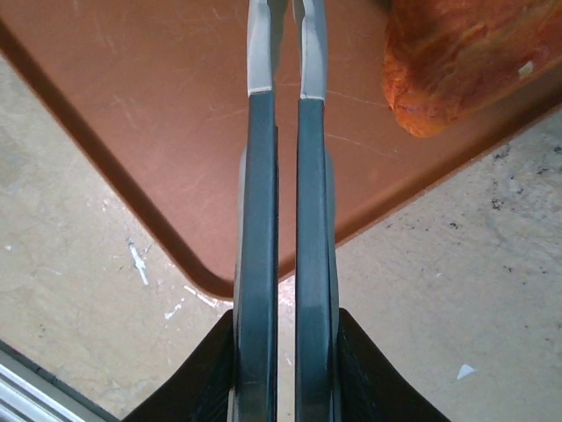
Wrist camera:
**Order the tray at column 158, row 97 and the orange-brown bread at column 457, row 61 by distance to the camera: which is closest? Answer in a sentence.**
For the tray at column 158, row 97 versus the orange-brown bread at column 457, row 61, closer to the camera is the orange-brown bread.

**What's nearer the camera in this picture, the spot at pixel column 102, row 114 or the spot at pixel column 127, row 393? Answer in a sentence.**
Of the spot at pixel column 102, row 114 and the spot at pixel column 127, row 393, nearest the camera position is the spot at pixel column 102, row 114.

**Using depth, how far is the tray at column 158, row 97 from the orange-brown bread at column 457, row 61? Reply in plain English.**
Straight-line distance, the tray at column 158, row 97 to the orange-brown bread at column 457, row 61: 16.3 cm.

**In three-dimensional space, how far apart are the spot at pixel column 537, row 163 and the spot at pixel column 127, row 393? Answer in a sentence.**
The Euclidean distance from the spot at pixel column 537, row 163 to the spot at pixel column 127, row 393 measures 34.6 cm.

